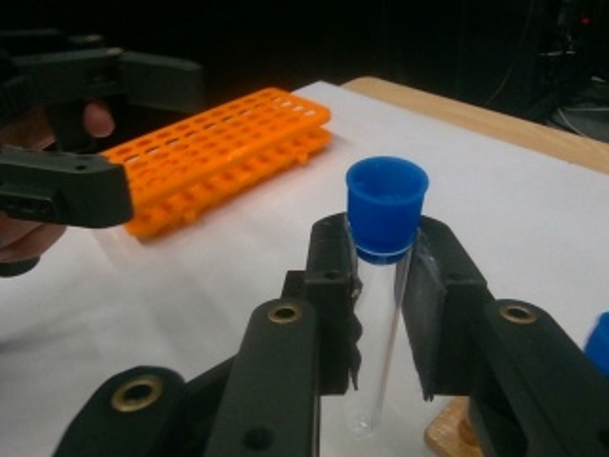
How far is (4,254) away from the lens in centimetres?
22.4

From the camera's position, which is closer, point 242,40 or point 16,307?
point 16,307

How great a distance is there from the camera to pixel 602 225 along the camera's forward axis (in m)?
0.314

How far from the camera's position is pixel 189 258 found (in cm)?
36.8

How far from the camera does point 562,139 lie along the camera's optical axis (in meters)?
0.454

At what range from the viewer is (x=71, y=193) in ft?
0.464

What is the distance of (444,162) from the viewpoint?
422mm

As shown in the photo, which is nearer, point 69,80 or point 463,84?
point 69,80

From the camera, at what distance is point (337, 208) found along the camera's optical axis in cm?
39.1

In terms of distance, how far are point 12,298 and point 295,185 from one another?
267 millimetres

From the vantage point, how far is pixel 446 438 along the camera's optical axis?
20.1 cm

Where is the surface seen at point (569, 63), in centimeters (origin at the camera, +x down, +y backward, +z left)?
(-67.9, -161.1, -109.3)

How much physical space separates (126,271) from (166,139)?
0.158 meters

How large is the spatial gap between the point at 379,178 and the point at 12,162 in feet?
0.422

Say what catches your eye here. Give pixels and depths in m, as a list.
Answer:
- orange rack [227,151]: 0.413 m

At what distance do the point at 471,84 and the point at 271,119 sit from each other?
51.45 inches

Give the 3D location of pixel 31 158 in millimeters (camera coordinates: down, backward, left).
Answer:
(-23, -144, 91)

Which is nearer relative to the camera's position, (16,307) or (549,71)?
(16,307)
